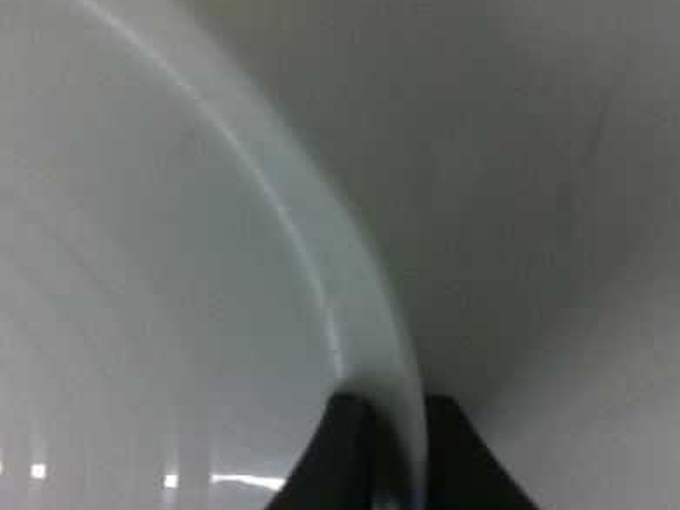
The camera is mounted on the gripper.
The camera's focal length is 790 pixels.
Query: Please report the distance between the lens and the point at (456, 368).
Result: 0.130 meters.
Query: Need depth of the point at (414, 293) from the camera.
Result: 0.127 meters.
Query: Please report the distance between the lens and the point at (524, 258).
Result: 0.122 meters.
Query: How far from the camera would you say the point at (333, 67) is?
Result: 0.115 meters.
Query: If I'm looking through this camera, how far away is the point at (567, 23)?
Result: 0.109 meters.
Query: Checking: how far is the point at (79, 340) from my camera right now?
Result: 0.128 meters.
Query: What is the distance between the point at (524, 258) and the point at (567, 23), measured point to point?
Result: 0.035 meters.
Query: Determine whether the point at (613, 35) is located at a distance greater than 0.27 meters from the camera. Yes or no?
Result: No.
